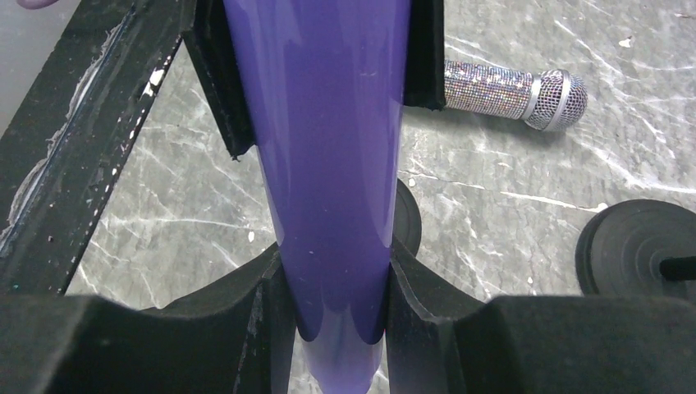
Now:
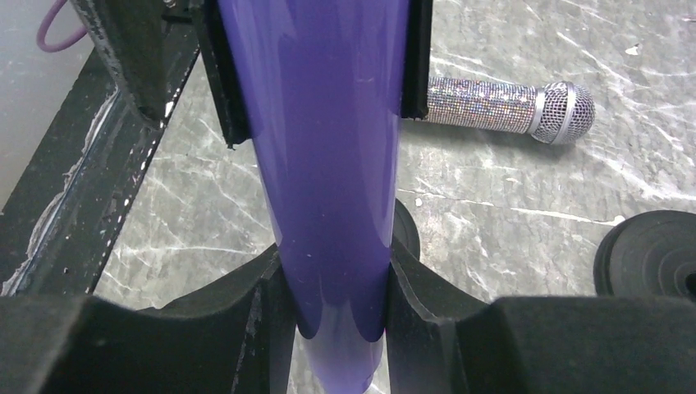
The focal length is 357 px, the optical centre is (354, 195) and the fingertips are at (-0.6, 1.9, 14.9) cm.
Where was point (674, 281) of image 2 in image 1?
[649, 266]
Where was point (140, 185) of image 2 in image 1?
[129, 155]
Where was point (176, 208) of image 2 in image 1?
[167, 179]
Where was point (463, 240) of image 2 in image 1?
[453, 221]
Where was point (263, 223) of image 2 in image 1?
[255, 198]
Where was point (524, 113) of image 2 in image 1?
[519, 99]
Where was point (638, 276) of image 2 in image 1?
[617, 260]
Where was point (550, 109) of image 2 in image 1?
[545, 96]
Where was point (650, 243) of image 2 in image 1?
[630, 229]
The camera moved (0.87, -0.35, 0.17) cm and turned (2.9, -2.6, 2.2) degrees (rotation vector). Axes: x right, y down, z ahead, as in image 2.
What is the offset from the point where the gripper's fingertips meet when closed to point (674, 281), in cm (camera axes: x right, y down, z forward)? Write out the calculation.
In image 1: (649, 266)
Lens distortion: small
Corrected for the turn = (649, 266) rotated by (-2.9, 2.6, -2.2) degrees = (684, 276)
Disparity in x = 684 - 674 = 10 px
Pixels from centre = 684 - 354 = 330 px
Depth = (focal length * move right - pixels from centre * move ahead) / disparity = (357 * 0.87 - 330 * 0.17) / 10 = (310.59 - 56.1) / 10 = 254.49 / 10 = 25.4 cm
Right of the camera ~ 23.0 cm
Down from the camera ~ 6.3 cm
From the fingertips = (right, down, depth) - fingertips = (23.0, 6.3, 25.4) - (-0.6, 1.9, 14.9) = (23.6, 4.4, 10.5) cm
Between the fingers? no
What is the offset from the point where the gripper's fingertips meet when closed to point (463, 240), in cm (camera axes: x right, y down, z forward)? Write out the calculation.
In image 1: (453, 221)
Lens distortion: small
Corrected for the turn = (453, 221) rotated by (-2.9, 2.6, -2.2) degrees = (472, 236)
Disparity in x = 472 - 463 = 9 px, too small to triangulate
Depth ~ 28.8 cm
Right of the camera = (x - centre x) * depth / focal length = (463 - 354) * 28.8 / 357 = 8.8 cm
Down from the camera = (y - centre y) * depth / focal length = (240 - 195) * 28.8 / 357 = 3.6 cm
From the fingertips = (right, down, depth) - fingertips = (8.8, 3.6, 28.8) - (-0.6, 1.9, 14.9) = (9.4, 1.7, 13.9) cm
Between the fingers? no
